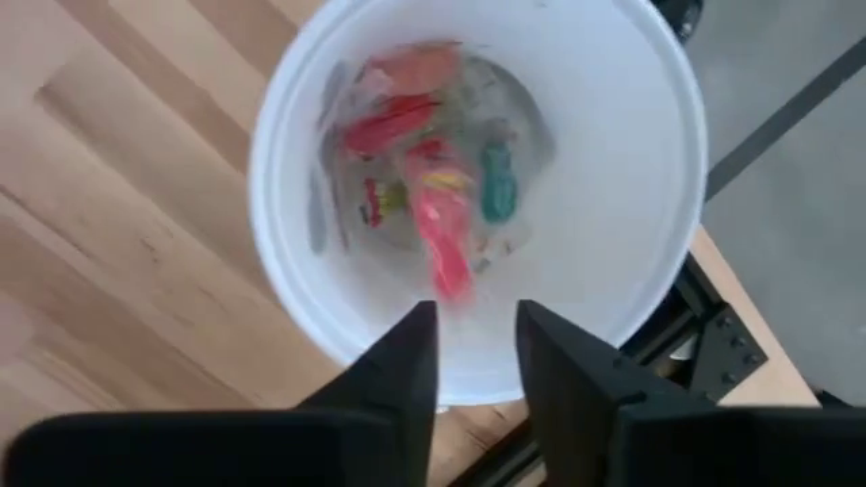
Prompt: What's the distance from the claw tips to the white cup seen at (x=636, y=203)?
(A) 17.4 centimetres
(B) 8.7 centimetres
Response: B

